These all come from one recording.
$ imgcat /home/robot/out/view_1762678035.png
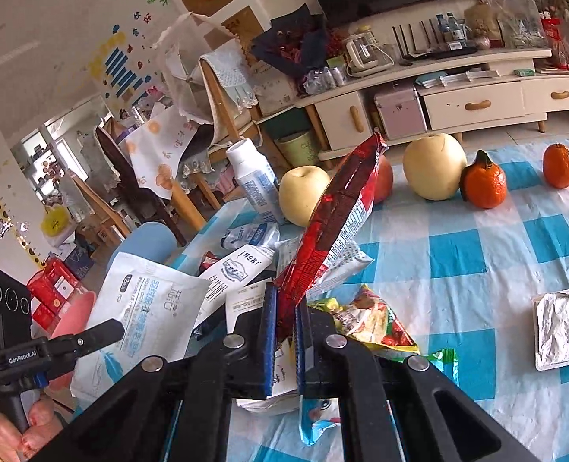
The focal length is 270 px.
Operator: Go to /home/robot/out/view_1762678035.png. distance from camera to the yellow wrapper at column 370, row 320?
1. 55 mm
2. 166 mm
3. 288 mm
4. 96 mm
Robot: 2.
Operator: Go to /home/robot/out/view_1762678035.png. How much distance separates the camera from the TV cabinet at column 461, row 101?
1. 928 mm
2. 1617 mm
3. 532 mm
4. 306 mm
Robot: 1.
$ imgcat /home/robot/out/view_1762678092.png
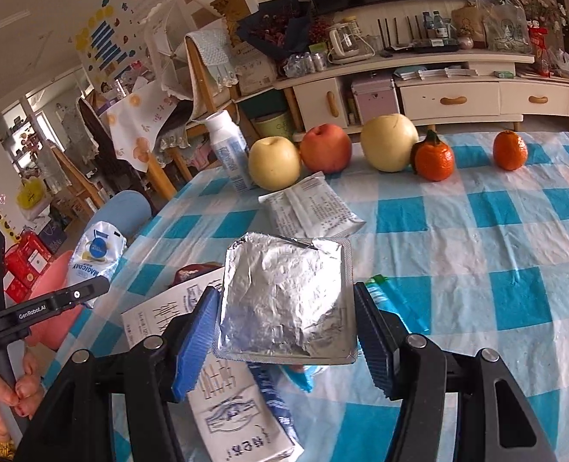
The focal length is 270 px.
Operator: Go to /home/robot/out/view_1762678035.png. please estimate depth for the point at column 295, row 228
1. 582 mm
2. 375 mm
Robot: 2.
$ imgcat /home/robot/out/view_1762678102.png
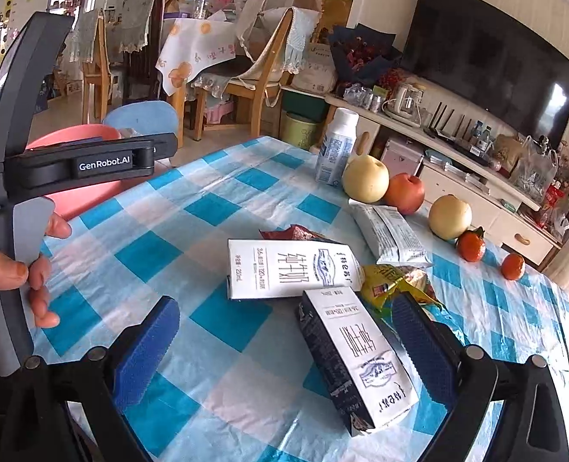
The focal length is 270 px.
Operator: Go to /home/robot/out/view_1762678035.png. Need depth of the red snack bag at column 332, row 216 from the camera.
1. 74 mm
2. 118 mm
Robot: 2.
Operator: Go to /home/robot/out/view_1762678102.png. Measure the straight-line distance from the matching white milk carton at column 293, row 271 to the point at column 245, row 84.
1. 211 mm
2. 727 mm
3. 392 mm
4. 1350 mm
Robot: 4.
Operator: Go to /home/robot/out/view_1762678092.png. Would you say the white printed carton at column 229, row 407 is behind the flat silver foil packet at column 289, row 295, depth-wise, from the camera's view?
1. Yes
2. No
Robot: 1.
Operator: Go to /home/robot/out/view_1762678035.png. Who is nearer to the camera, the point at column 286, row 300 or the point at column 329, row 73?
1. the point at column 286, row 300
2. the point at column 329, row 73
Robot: 1.
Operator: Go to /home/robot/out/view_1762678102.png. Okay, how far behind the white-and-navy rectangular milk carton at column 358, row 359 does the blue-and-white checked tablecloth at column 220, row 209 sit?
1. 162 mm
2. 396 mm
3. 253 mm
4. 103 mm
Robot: 1.
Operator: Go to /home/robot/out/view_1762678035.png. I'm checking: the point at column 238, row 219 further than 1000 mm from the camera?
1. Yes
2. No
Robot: 2.
